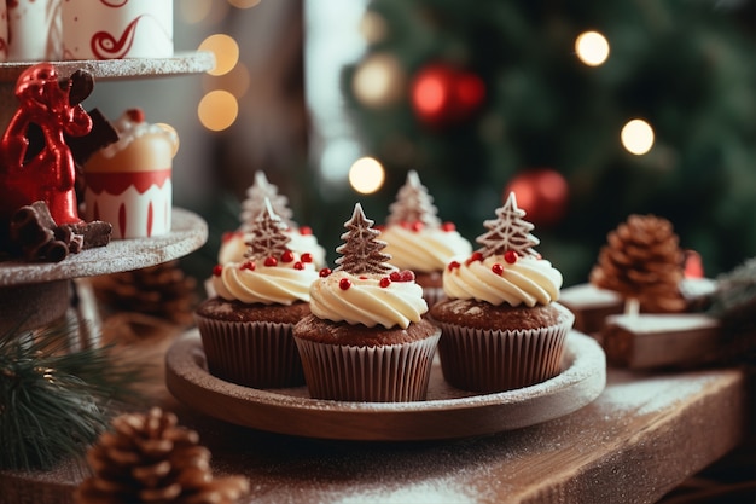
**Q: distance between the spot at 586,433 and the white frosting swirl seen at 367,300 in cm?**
Approx. 14.4cm

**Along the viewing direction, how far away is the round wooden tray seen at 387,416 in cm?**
Approx. 75.2cm

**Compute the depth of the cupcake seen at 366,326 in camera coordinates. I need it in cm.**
Approx. 78.7cm

